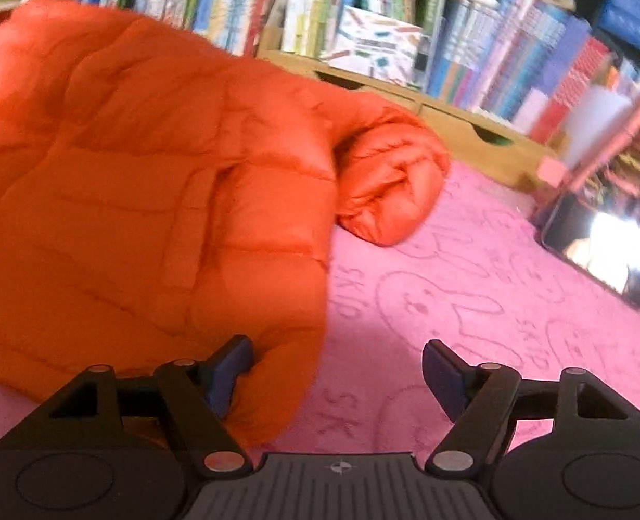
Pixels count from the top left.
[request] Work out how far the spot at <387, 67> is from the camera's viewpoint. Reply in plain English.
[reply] Approximately 49.7 centimeters.
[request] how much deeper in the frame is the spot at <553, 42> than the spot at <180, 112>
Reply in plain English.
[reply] The spot at <553, 42> is farther by 23.7 centimeters.
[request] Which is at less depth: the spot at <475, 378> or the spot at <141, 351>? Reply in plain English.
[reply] The spot at <475, 378> is closest.
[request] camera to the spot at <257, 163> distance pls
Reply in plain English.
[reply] Roughly 20.8 centimeters from the viewpoint.
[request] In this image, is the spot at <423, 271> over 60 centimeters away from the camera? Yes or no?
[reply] No.
